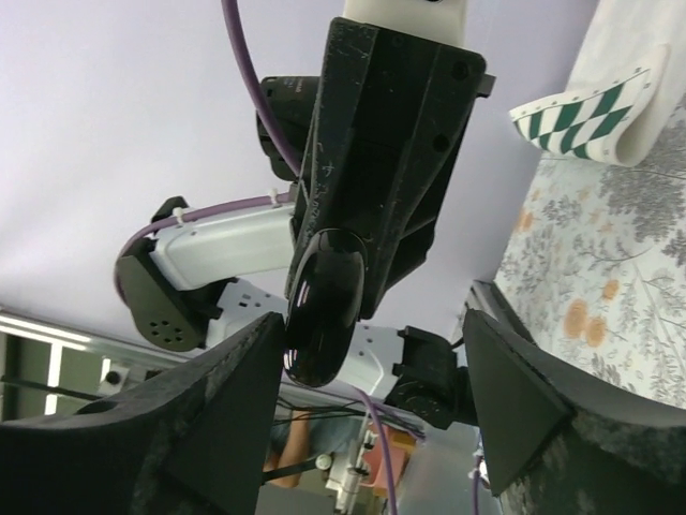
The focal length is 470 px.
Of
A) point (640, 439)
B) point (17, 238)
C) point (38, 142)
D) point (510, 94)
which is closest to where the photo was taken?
point (640, 439)

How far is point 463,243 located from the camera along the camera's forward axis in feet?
2.57

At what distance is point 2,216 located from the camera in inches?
32.52

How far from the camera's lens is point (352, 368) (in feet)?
1.57

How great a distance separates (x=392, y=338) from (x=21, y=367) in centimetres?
312.6

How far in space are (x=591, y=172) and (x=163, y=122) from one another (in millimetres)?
628

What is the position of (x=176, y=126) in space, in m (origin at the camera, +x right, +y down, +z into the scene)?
(-0.263, -0.208, 0.757)

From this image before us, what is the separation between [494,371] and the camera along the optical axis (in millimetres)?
106

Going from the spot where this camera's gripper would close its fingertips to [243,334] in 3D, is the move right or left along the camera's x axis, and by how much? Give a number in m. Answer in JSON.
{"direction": "left", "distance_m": 0.036}

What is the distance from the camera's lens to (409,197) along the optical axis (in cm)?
18.9

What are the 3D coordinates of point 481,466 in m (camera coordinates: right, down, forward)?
(0.168, 0.252, 0.544)

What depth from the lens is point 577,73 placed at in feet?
1.94

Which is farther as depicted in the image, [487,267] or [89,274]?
[89,274]

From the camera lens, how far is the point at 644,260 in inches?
13.90

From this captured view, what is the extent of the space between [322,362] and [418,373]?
342 mm

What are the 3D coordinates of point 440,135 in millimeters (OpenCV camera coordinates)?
(42, -53, 199)

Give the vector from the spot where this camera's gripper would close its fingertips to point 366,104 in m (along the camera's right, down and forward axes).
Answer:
(0.000, -0.090, 0.065)

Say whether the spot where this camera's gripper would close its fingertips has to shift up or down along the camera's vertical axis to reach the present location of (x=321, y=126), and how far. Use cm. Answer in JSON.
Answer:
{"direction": "up", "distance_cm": 7.6}

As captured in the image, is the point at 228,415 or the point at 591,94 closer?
the point at 228,415

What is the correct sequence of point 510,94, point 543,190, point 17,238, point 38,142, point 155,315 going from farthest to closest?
point 17,238
point 38,142
point 510,94
point 543,190
point 155,315

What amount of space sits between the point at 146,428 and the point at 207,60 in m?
0.76

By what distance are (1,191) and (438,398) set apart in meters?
0.79

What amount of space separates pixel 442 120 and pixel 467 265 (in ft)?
2.06

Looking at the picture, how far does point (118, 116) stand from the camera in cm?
76.0

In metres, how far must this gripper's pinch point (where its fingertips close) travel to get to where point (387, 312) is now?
0.69

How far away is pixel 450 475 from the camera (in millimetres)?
648

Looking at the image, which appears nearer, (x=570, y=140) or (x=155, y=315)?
(x=155, y=315)
